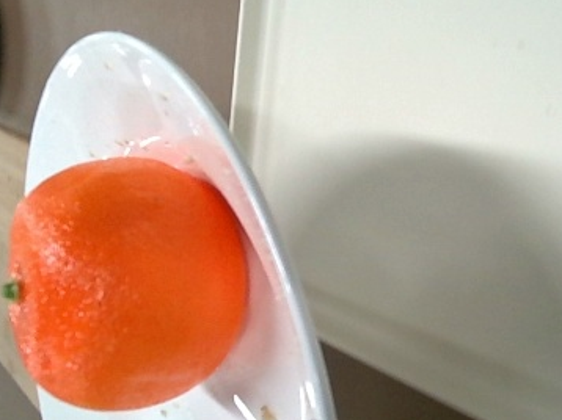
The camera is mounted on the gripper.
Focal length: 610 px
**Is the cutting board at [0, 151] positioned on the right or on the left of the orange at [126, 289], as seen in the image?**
left

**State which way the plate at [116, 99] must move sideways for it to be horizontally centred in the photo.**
right

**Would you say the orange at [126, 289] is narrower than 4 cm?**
No.

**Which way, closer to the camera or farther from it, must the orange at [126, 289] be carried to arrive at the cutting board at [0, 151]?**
farther

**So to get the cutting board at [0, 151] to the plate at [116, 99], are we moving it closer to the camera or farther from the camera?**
closer

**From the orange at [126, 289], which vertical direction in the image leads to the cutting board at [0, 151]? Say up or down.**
up

